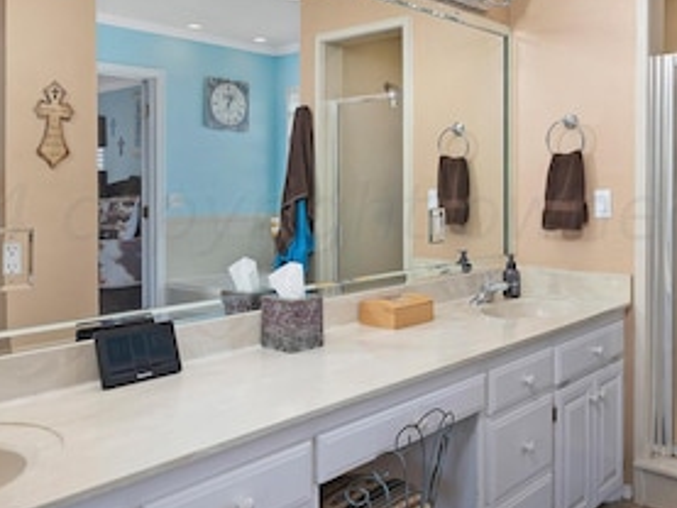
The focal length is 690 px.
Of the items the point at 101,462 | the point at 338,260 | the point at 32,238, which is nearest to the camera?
the point at 101,462

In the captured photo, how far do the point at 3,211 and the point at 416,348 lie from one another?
3.71 feet

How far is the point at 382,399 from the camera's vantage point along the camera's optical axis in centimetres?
166

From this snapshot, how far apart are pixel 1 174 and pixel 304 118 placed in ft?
3.12

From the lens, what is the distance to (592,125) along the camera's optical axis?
280cm

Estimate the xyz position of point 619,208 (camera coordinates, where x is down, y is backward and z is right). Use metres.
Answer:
(-0.19, -2.76, 1.17)

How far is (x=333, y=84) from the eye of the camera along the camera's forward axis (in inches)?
90.1

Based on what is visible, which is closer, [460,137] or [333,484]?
[333,484]

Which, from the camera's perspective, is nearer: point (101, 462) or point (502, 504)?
point (101, 462)

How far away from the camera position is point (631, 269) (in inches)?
108

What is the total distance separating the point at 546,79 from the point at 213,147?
5.47ft

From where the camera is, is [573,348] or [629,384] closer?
[573,348]

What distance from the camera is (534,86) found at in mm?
2978

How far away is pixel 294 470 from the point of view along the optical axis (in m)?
1.45

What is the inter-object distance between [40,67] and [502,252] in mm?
2102

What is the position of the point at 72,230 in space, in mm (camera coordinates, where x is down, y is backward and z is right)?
(-60, -1672, -622)

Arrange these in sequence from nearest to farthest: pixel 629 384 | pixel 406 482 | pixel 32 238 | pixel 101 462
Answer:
pixel 101 462
pixel 32 238
pixel 406 482
pixel 629 384

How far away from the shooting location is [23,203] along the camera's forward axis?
5.18 ft

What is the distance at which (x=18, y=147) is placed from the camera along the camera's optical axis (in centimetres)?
156

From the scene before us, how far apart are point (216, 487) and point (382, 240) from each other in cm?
139

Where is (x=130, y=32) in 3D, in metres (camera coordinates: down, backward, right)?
(-0.56, -1.74, -0.52)

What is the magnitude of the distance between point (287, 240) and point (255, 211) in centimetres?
16

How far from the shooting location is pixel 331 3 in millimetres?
2243
